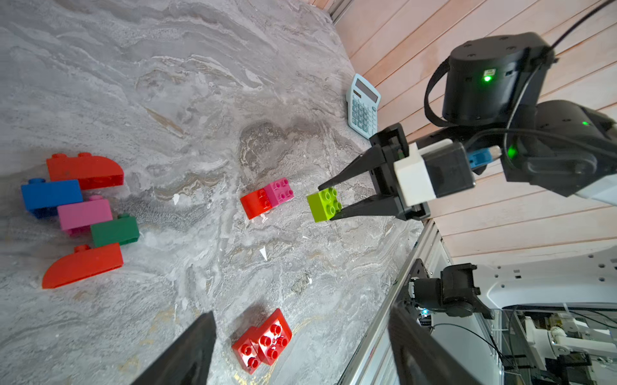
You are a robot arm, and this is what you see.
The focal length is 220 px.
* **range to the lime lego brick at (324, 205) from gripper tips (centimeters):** 15.9
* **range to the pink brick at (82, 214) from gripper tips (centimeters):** 20.8
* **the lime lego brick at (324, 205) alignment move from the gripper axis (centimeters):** right 2.4, down 3.1
